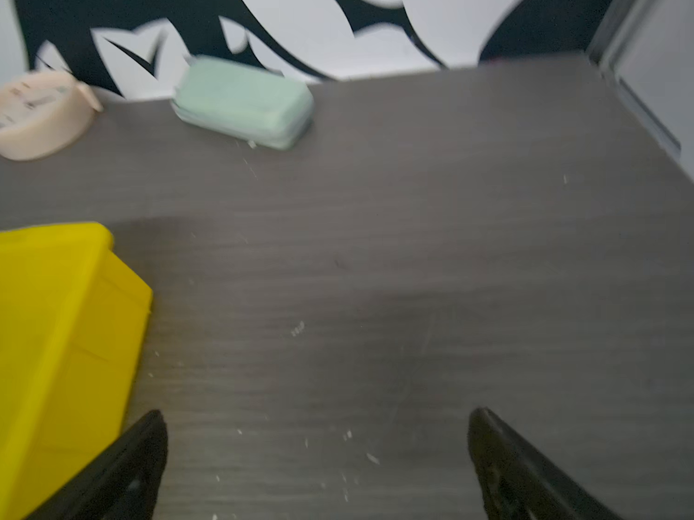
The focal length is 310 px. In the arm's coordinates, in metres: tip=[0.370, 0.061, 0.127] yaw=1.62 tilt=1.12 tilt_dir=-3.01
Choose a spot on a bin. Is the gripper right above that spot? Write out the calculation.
Bin: pixel (21, 310)
Spot straight below the gripper: (350, 453)
Offset right in the picture ~ -0.254 m
Offset up in the picture ~ 0.093 m
Picture right, in the arm's axes = (cos(yaw), sin(yaw)) = (cos(1.62), sin(1.62)) = (-0.049, 0.999)
Picture up, in the arm's axes = (-sin(yaw), cos(yaw)) = (-0.999, -0.049)
Move = offset right * picture right + offset up * picture up = -0.254 * (-0.049, 0.999) + 0.093 * (-0.999, -0.049) = (-0.080, -0.258) m
New position = tip + move = (0.370, 0.061) + (-0.080, -0.258) = (0.290, -0.197) m
Distance to move = sqrt((-0.080)**2 + (-0.258)**2) = 0.270 m
Lined up (within 0.02 m)? 0.270 >= 0.02, so no
